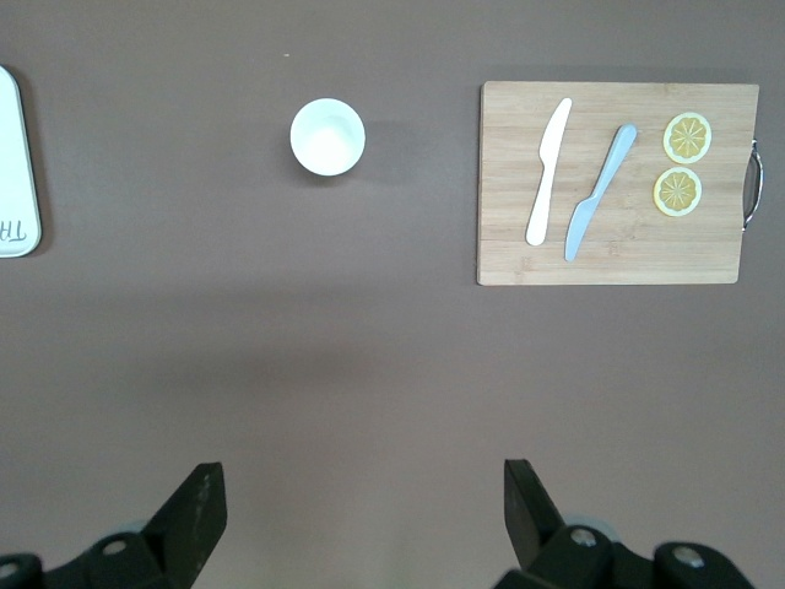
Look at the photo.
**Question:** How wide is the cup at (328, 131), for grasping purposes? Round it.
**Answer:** Roughly 0.08 metres.

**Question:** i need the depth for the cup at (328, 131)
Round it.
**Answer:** Maybe 0.51 metres.

